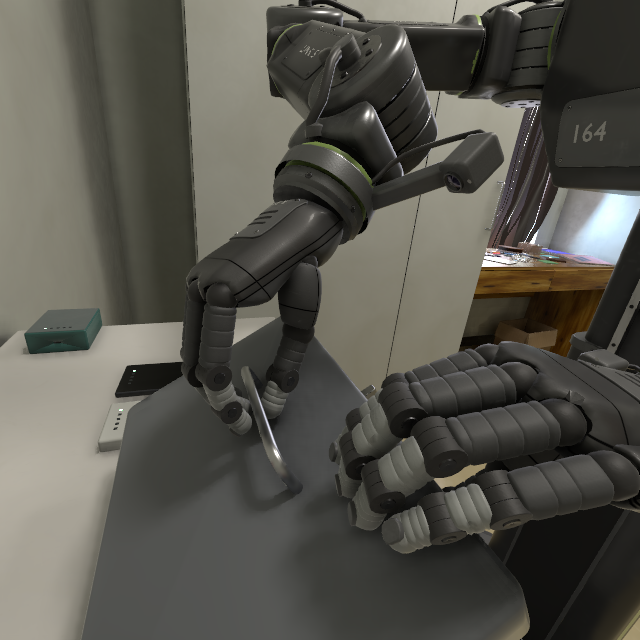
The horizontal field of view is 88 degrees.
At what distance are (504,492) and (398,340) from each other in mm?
1560

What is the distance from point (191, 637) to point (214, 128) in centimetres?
117.4

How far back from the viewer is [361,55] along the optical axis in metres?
0.193

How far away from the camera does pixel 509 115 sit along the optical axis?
1.351 metres

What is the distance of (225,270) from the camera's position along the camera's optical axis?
0.153m

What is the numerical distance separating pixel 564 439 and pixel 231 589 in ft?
0.455

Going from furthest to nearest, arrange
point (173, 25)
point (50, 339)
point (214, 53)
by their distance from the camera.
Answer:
1. point (173, 25)
2. point (214, 53)
3. point (50, 339)

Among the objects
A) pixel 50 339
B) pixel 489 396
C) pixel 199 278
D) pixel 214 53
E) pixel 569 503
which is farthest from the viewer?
pixel 214 53

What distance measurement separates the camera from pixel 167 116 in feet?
4.638

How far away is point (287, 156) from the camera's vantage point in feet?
0.616

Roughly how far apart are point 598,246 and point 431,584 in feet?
9.256

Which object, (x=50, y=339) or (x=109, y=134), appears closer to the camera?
(x=50, y=339)

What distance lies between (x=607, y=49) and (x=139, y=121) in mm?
1590

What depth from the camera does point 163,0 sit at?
1.273 metres

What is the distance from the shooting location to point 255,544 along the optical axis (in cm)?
14.8

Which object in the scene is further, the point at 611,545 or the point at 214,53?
the point at 214,53

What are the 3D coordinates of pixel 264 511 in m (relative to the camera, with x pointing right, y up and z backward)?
(-0.027, -0.092, -0.159)

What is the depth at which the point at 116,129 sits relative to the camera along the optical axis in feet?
4.502

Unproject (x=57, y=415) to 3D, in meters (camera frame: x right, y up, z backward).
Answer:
(-0.308, -0.112, -0.389)

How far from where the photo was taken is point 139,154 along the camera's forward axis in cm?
143.1

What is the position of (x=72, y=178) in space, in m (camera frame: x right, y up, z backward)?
(-0.693, 0.396, -0.928)

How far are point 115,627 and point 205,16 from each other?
1259 millimetres

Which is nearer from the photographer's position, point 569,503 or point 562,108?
point 569,503
